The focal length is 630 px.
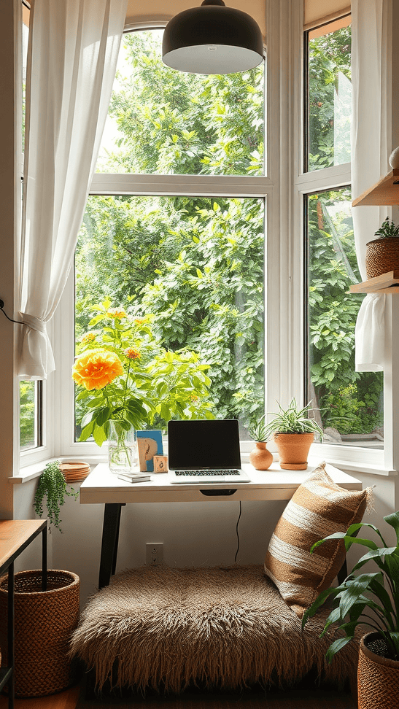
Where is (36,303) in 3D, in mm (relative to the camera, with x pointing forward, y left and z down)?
(2671, 692, -219)

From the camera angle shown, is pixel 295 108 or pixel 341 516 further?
pixel 295 108

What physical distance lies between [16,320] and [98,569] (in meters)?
1.25

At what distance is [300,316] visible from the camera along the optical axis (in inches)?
127

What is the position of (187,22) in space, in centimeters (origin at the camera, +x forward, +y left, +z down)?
(215, 4, -114)

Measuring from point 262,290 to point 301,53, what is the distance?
47.7 inches

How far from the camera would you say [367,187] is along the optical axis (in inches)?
109

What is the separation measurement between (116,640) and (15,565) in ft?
2.28

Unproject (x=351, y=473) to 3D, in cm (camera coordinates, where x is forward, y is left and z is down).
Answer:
(291, -70, 55)

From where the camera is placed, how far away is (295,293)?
323 cm

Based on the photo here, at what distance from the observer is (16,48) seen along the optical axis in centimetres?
265

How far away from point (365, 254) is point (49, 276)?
1.33 meters

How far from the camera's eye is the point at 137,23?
3.18 meters

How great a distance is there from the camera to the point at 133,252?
3213 millimetres

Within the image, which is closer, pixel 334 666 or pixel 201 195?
pixel 334 666

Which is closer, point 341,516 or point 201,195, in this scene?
point 341,516

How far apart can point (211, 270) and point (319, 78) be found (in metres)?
1.10

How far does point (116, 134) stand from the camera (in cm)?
318

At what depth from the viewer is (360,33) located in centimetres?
281

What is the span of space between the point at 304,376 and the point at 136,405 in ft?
3.02

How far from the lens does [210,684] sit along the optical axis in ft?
7.50
